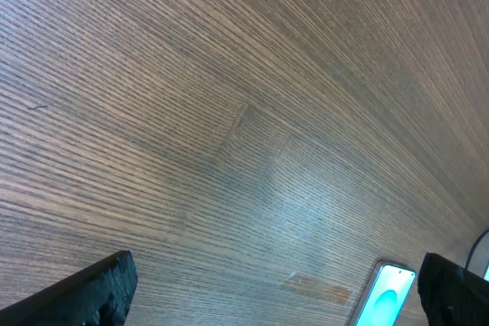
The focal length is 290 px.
Question: Along the gripper's pointing direction, how far is the fingertip plane from the phone located at x=385, y=293? (in mm)
Answer: 138

Question: How far must I translate sideways so my jaws align with the phone located at x=385, y=293? (in mm) Count left as positive.
Answer: -105

Question: To aim at the phone located at x=385, y=293, must I shift up or down in what my camera sees?
Answer: down

